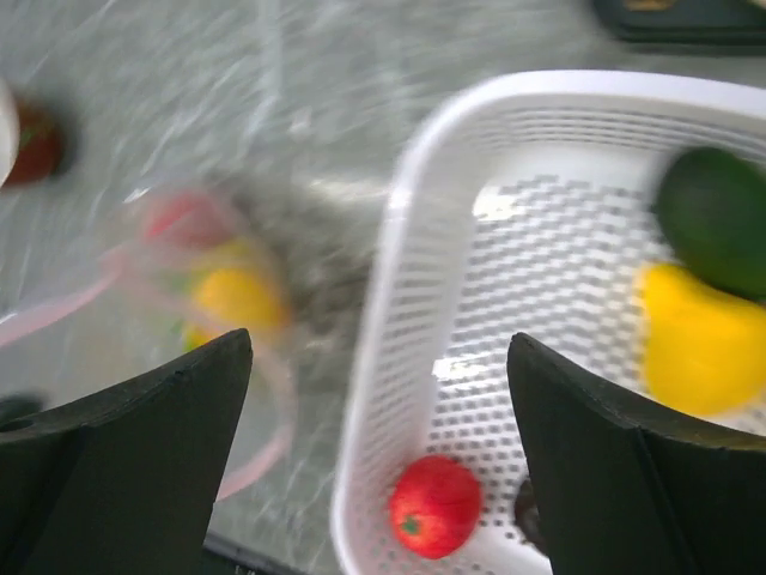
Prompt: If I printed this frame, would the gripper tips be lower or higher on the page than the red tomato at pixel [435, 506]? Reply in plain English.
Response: In the frame, the gripper tips appear higher than the red tomato at pixel [435, 506].

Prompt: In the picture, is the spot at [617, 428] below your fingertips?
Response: Yes.

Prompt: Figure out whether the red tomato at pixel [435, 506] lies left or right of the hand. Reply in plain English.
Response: For the red tomato at pixel [435, 506], it's right.

